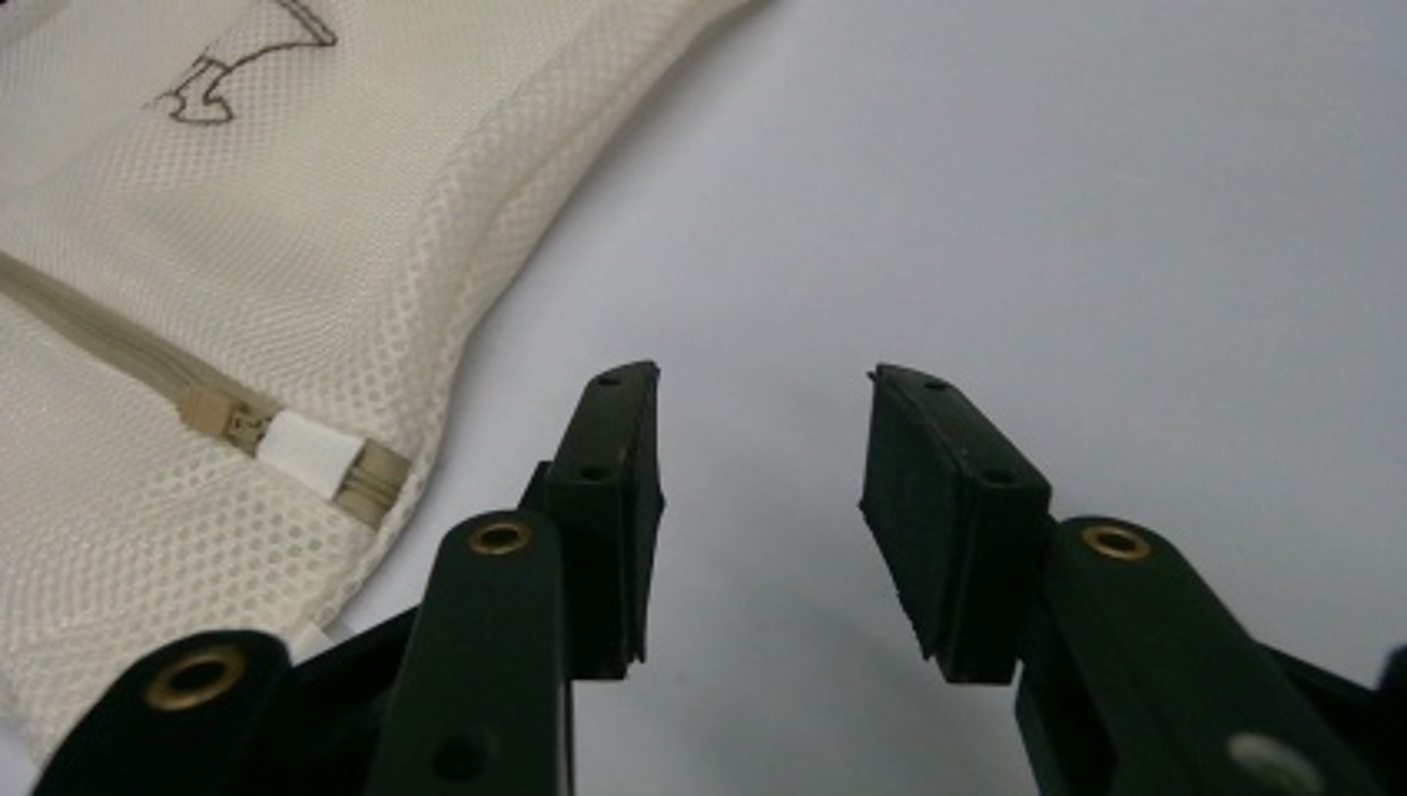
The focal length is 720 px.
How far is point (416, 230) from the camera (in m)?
0.187
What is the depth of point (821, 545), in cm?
14.7
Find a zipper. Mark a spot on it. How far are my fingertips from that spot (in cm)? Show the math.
Where the fingertips would meet: at (759, 439), depth: about 11.2 cm
Zipper: at (237, 416), depth: about 18.2 cm
Ahead = object depth - fingertip depth = 18.2 - 11.2 = 7.0 cm
Right of the fingertips: about -12.7 cm
Down from the fingertips: about -0.2 cm
Straight-line distance = sqrt(ahead^2 + right^2 + down^2) = sqrt(7.0^2 + (-12.7)^2 + (-0.2)^2) = 14.5 cm
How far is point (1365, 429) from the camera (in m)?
0.139
